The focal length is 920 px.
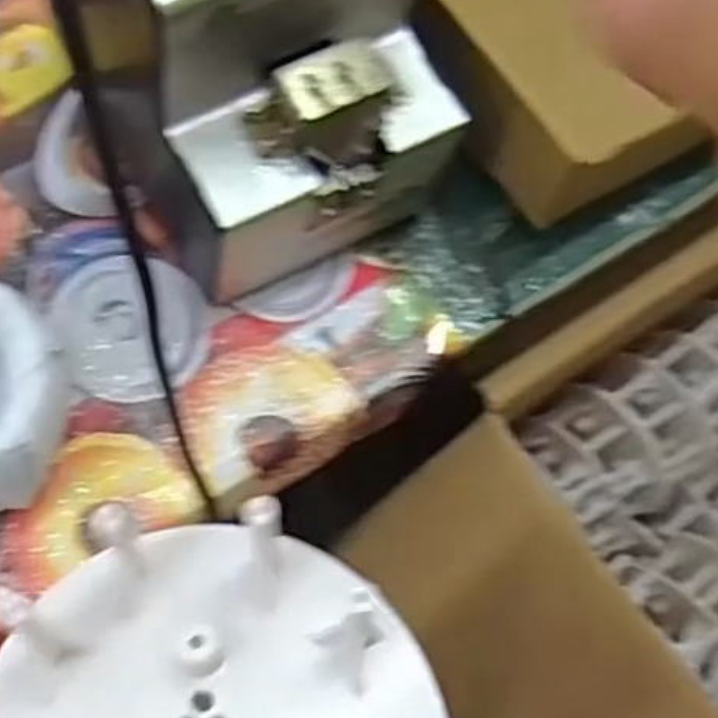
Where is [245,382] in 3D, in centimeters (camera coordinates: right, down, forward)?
(-5.6, 1.2, 43.8)

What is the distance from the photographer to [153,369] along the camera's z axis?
1.431 ft

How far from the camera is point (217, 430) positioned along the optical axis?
0.423 m

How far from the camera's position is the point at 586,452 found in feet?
2.139

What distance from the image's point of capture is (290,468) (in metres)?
0.441

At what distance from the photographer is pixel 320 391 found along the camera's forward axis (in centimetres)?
44.5

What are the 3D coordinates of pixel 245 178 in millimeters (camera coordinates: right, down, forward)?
(-50, -75, 391)

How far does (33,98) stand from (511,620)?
0.397 meters

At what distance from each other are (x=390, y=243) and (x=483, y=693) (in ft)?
0.911

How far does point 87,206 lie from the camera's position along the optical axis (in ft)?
1.517

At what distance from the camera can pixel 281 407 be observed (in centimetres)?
43.7

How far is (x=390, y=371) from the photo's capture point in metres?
0.455

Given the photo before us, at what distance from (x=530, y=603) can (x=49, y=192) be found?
349 mm

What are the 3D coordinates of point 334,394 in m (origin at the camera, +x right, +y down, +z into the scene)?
(-0.014, 0.018, 0.446)

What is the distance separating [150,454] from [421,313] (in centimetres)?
15.2

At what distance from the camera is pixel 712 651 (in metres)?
0.611

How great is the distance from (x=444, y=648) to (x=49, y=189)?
0.360 meters
